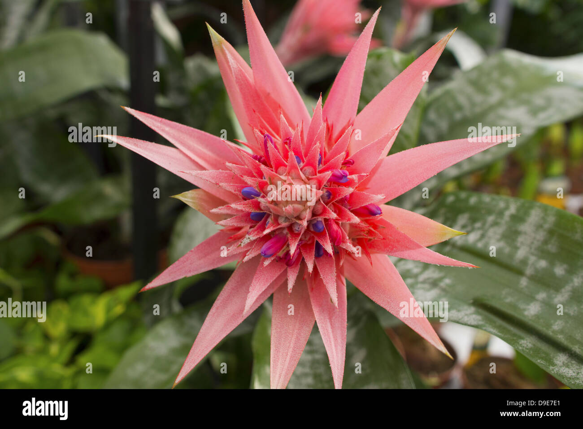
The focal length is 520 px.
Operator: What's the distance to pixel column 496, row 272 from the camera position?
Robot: roughly 38.1 centimeters
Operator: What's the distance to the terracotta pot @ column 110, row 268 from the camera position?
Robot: roughly 66.8 centimeters
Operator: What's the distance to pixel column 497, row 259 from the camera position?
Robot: roughly 38.6 centimeters
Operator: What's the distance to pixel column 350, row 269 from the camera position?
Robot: roughly 34.1 centimeters
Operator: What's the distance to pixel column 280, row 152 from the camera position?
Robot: roughly 32.6 centimeters
